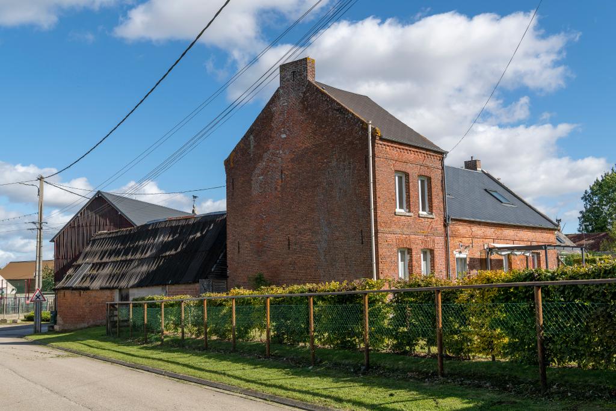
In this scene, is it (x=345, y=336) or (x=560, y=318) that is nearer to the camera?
(x=560, y=318)

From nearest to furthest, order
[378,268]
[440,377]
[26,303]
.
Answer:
[440,377] → [378,268] → [26,303]

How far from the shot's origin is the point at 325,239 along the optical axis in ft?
70.2

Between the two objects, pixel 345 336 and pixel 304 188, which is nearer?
pixel 345 336

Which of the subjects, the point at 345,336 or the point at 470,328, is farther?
the point at 345,336

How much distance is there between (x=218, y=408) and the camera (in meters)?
8.89

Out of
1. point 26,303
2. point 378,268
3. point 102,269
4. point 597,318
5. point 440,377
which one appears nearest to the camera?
point 597,318

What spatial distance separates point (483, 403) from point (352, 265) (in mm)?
12321

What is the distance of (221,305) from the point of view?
17328mm

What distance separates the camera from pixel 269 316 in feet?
47.3

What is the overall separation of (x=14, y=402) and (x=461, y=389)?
25.1 feet

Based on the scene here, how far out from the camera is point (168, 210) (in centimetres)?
5091

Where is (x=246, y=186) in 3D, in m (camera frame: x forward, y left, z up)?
(24.70, 2.70, 0.83)

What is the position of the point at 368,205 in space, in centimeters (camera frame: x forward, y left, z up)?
(2006, -217, 0)

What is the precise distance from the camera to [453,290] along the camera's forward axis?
11.5 metres

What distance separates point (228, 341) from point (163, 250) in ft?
47.7

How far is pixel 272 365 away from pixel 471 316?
4.71m

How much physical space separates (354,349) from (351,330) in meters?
0.44

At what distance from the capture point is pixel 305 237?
22.1 meters

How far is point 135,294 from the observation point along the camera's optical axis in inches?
1147

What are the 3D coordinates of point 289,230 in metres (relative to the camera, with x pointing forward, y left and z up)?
(22.72, 0.75, -1.03)

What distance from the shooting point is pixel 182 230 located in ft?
100

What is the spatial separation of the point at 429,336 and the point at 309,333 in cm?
339
